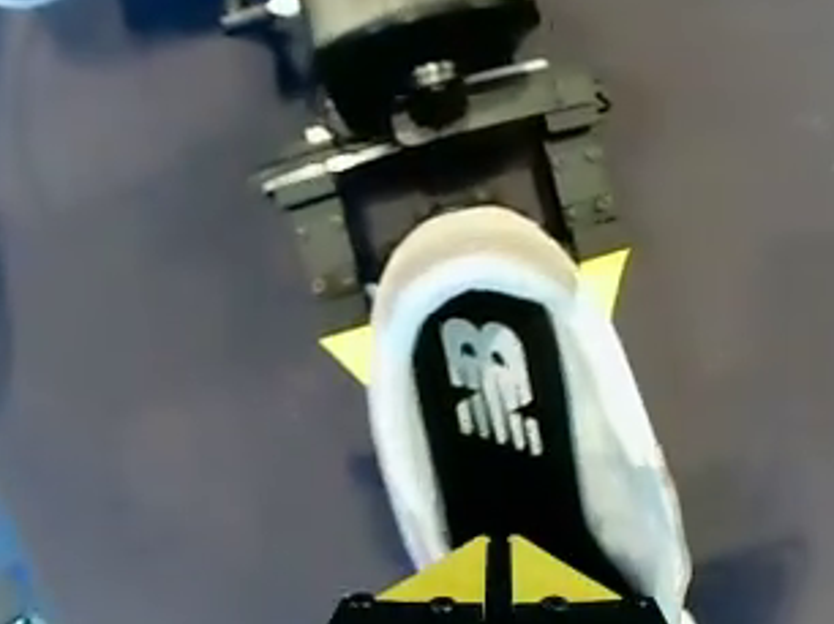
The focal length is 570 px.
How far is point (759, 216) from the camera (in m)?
0.263
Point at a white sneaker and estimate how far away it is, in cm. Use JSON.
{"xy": [502, 396], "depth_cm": 22.2}
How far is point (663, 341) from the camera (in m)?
0.264
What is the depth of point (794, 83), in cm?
26.0
